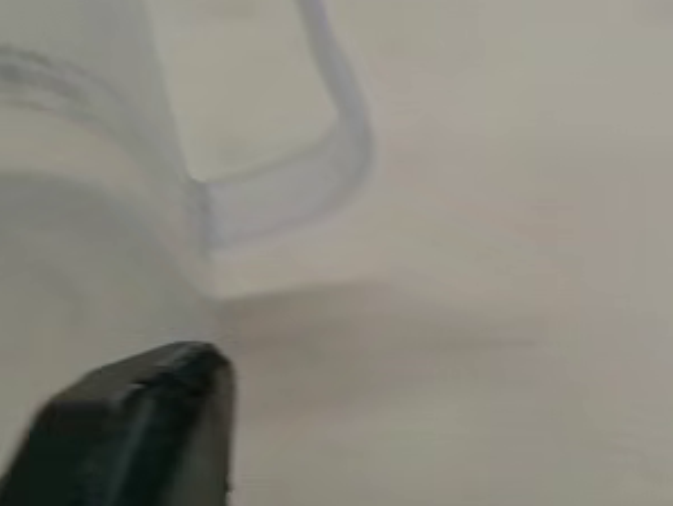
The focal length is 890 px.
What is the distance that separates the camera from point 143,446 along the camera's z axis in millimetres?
69

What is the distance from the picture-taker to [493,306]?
5.86 inches

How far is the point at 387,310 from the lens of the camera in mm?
149

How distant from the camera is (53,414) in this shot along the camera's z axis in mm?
73

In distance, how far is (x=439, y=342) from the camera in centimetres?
14.5

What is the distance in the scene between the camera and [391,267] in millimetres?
153

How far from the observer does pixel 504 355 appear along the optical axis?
143mm
